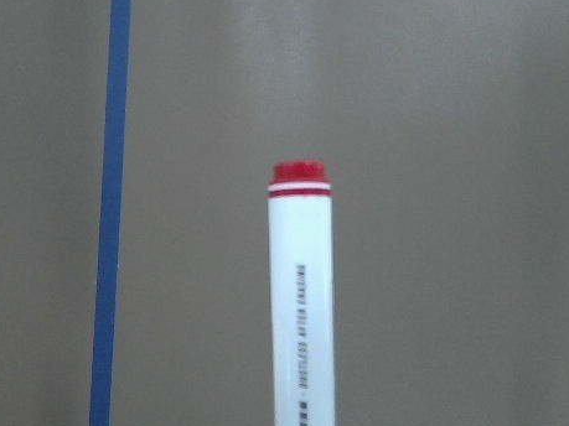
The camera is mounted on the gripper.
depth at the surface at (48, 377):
28.5 centimeters
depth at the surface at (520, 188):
32.6 centimeters
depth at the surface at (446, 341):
31.4 centimeters
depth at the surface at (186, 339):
29.5 centimeters
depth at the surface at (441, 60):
32.4 centimeters
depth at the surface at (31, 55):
29.4 centimeters
